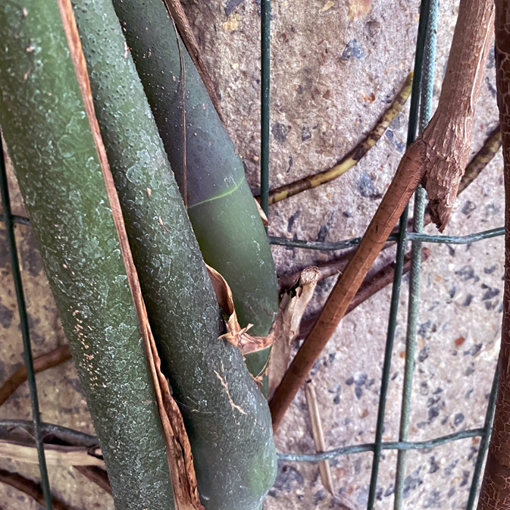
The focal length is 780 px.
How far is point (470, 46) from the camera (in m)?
0.221
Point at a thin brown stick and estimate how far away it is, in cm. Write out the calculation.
Pixel: (351, 278)
Endpoints: (273, 430), (423, 146)
Size in pixels = sqrt((423 - 273)^2 + (430 - 146)^2) = 321 px
Real size: about 10.5 cm
Depth = focal length * real size / size in pixels = 780 * 10.5 / 321 = 25.5 cm
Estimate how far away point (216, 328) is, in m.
0.214
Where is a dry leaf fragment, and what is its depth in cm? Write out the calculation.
Pixel: (290, 322)
Endpoints: (269, 389), (311, 266)
Size in pixels = sqrt((311 - 269)^2 + (389 - 266)^2) = 130 px
Real size: about 4.4 cm
Depth = focal length * real size / size in pixels = 780 * 4.4 / 130 = 26.4 cm
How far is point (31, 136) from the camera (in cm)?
17.3
